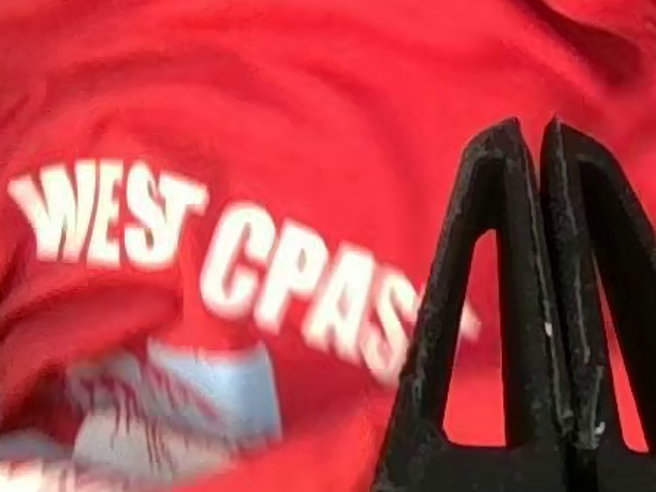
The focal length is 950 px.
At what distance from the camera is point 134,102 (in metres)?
0.246

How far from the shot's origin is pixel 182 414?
25.0 cm

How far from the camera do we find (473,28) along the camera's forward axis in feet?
0.674

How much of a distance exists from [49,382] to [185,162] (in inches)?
2.83

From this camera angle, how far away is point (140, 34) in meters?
0.243

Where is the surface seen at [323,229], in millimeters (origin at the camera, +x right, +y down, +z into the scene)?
(0, -4, 231)

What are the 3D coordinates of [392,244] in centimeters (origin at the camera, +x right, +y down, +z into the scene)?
(1.6, -0.1, 22.5)

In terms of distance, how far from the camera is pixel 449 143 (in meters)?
0.216

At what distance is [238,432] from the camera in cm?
24.4

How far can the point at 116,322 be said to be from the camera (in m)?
0.256

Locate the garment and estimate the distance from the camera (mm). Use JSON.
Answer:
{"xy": [219, 30], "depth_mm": 234}

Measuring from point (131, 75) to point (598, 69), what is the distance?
0.119 m

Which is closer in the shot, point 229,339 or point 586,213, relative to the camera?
point 586,213

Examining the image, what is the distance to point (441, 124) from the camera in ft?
0.707

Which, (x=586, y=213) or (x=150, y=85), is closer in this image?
(x=586, y=213)

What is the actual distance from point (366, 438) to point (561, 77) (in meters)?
0.095

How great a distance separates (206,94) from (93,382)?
8.1 cm
